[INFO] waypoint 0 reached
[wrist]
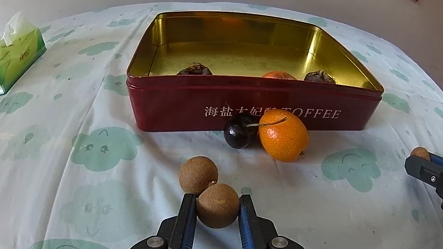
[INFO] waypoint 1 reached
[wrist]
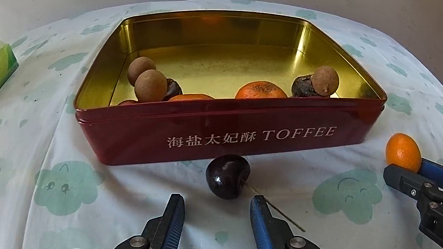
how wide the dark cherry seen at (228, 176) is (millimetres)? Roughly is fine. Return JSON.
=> {"estimate_mm": 24}
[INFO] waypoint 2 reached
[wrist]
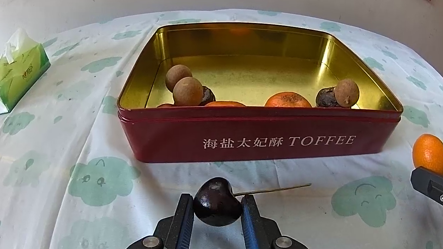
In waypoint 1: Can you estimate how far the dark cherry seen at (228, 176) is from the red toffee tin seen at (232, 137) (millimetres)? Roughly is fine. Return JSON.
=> {"estimate_mm": 28}
